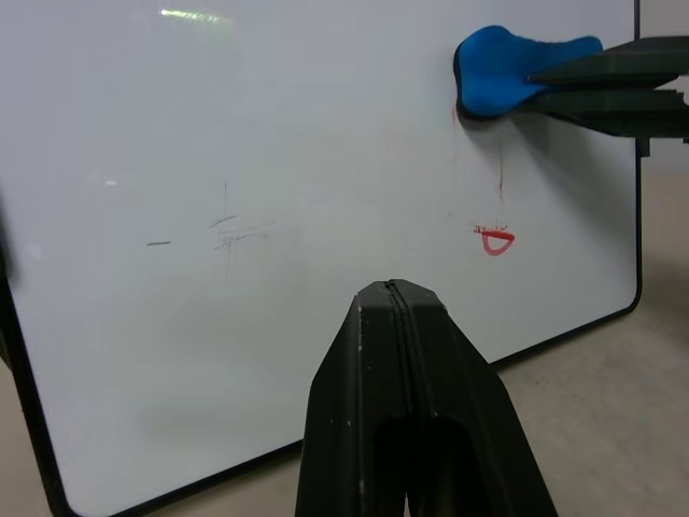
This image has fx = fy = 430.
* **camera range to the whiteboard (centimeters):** 13.1
